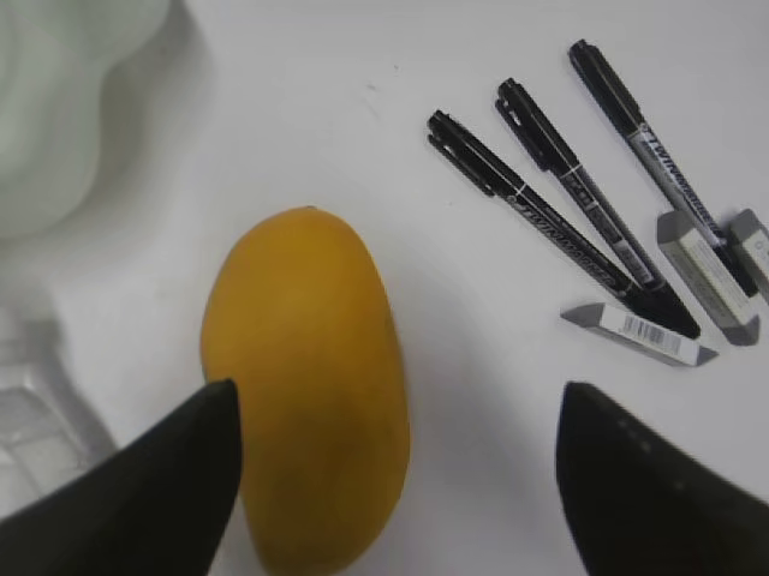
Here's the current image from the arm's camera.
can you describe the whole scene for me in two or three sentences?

a smooth orange-yellow oval object that looks like a mango sits on a white surface, with two dark gripper fingers blurred in the foreground. to the upper right are three black markers and a few small grey and white pieces with pointed ends. on the left edge there's a pale greenish rounded object and a clear, see-through item.

how far forward along the gripper's pointing direction is the mango at (306, 384) relative to the finger tips
Give it in mm. Roughly is fine.

57mm

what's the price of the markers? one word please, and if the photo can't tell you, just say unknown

unknown

State whether the mango at (306, 384) appears left or right of the gripper.

left

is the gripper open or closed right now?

the gripper is open.

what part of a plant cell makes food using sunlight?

the chloroplast

